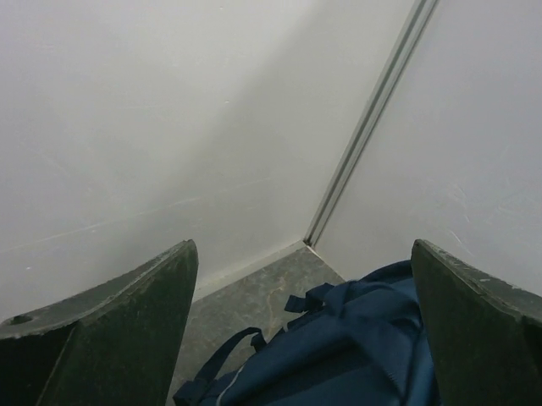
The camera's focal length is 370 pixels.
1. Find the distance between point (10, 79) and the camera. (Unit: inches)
12.7 in
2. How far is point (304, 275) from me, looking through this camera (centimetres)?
82.1 cm
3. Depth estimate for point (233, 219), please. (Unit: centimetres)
66.0 cm
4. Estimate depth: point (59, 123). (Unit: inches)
14.5 in
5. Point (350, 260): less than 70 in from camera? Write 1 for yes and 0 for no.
1
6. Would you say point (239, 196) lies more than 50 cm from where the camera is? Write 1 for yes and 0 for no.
1
